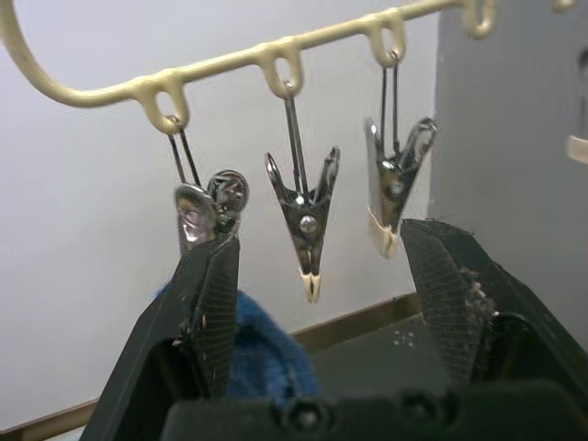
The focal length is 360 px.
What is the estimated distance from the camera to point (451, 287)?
0.245 feet

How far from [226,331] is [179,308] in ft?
0.06

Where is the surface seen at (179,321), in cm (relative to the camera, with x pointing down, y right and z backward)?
(1.9, -2.1, -6.6)

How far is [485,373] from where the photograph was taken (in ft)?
0.22

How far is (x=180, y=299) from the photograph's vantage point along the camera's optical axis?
0.231 ft

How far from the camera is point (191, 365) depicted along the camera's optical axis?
0.07 m

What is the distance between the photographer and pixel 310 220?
182mm

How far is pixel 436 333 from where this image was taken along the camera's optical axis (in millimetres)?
85

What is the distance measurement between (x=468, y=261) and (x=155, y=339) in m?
0.06

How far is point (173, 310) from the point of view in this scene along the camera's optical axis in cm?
6.8

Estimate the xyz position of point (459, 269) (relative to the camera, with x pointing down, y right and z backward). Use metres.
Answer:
(0.011, 0.033, -0.072)

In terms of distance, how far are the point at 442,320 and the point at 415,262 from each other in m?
0.02

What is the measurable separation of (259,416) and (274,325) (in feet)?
0.33

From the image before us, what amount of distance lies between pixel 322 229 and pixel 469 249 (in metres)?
0.11

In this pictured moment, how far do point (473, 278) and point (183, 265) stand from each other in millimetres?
61

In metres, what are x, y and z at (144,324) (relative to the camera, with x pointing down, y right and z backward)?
(0.020, -0.028, -0.067)

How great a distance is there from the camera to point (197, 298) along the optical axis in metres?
0.07

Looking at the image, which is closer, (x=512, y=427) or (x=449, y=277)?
(x=512, y=427)

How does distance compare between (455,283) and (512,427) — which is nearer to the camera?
(512,427)

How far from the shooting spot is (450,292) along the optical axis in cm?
7.5
